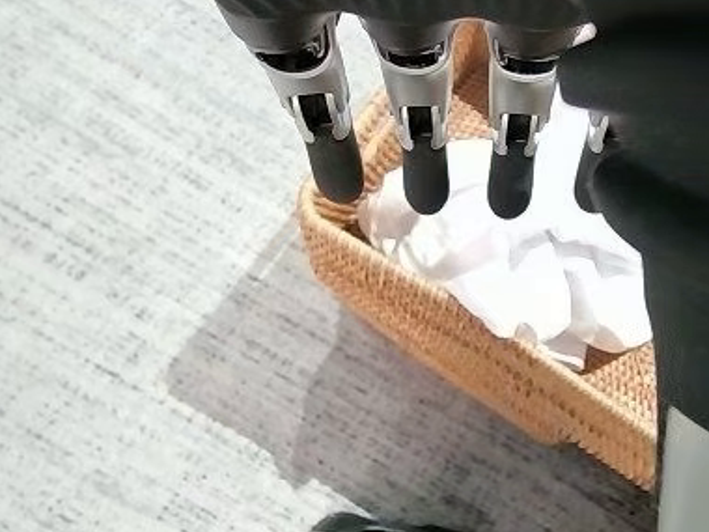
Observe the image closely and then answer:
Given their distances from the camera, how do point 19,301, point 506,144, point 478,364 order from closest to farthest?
1. point 506,144
2. point 478,364
3. point 19,301

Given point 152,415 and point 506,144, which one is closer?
point 506,144

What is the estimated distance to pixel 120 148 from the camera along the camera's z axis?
25.46 inches

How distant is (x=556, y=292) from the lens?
1.303ft

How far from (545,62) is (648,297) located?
0.082 meters

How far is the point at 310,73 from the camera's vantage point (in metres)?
0.140

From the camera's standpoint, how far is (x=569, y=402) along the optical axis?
0.380 meters

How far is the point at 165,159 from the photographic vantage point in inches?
25.30

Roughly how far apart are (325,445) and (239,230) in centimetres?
23.1

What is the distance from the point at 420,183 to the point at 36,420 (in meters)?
0.491

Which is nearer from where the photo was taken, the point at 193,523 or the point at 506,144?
the point at 506,144

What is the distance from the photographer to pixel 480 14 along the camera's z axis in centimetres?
8.3

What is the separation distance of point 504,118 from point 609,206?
0.319 ft

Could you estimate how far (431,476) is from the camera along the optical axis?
524 mm

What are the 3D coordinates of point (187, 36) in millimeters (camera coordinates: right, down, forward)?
(-174, -244, 697)

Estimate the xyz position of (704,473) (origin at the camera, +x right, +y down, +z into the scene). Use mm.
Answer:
(44, 26, 65)

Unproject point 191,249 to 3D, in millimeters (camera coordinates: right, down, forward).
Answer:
(-156, -14, 607)

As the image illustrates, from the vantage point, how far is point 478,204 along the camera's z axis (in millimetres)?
371

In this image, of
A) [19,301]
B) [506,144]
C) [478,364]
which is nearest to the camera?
[506,144]

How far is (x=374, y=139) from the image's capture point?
430 mm

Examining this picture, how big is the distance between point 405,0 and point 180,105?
0.622 metres

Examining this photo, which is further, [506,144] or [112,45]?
[112,45]

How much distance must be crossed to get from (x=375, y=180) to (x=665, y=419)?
39.9cm
